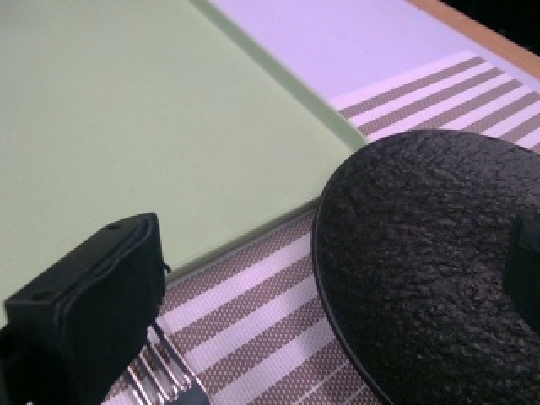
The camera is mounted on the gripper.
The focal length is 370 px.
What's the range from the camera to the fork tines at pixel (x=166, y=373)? Approx. 16.3 cm
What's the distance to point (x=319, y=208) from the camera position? Approx. 19.8 cm
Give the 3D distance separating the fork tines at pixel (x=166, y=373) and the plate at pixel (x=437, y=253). Approx. 15.1 cm
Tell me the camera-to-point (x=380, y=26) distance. Approx. 39.2 cm
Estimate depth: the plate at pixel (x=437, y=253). Approx. 19.9 cm
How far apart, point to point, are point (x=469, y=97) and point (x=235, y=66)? Approx. 21.1 cm
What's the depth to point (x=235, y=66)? Approx. 31.5 cm
